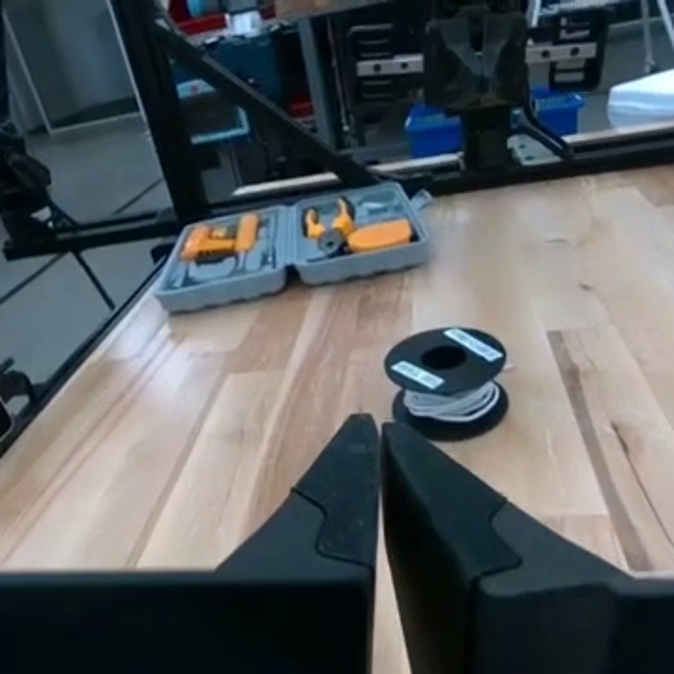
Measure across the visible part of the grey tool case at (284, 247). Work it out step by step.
Physical size ≈ 25.3 cm
Edges: (163, 272), (422, 220)
Size in the image = sqrt((422 - 163)^2 + (272 - 220)^2) = 264 px
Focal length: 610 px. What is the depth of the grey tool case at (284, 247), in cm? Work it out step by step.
Depth = focal length * physical size / size in the image = 610 * 25.3 / 264 = 58.5 cm
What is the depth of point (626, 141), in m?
0.683
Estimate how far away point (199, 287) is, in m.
0.532
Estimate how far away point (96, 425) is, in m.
0.414
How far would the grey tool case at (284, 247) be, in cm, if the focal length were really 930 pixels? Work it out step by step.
Depth = focal length * physical size / size in the image = 930 * 25.3 / 264 = 89.1 cm
